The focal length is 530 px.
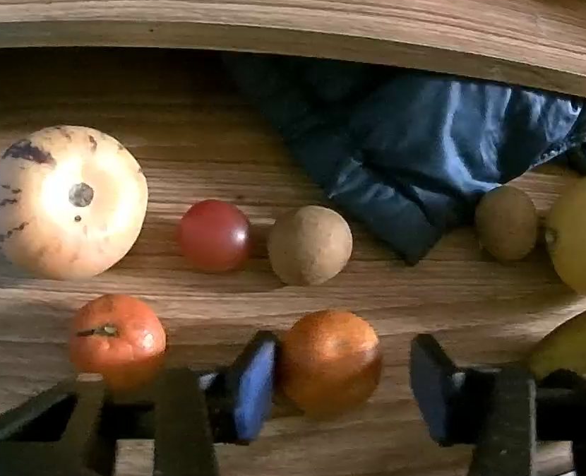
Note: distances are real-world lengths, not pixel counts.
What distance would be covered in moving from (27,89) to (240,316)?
137mm

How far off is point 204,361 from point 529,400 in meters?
0.109

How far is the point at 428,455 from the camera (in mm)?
162

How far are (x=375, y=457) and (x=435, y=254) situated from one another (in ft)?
0.264

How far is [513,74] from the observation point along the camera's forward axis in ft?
0.547

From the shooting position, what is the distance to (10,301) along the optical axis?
0.163 meters

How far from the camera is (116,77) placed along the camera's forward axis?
0.211 m

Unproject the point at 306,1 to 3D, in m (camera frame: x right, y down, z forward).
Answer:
(0.003, -0.075, 0.155)

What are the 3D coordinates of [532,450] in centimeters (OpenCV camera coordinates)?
(3.6, 3.3, 6.9)

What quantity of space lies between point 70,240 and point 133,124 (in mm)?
74

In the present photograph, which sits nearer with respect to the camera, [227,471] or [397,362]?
[227,471]

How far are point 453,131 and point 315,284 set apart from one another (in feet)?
0.241

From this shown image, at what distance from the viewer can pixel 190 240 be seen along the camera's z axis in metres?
0.169

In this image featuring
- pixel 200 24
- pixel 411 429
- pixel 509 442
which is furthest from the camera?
pixel 411 429

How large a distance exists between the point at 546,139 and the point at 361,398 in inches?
4.94

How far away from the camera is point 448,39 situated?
0.159 meters

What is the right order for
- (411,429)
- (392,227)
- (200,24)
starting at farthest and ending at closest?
(392,227) > (411,429) > (200,24)

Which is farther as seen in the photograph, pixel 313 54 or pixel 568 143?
pixel 568 143

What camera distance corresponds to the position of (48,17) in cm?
13.9

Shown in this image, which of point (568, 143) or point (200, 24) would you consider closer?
point (200, 24)

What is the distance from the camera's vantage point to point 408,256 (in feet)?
0.625

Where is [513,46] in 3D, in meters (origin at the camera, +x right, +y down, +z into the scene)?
(0.077, -0.067, 0.164)

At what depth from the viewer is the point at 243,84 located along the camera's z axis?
192 millimetres
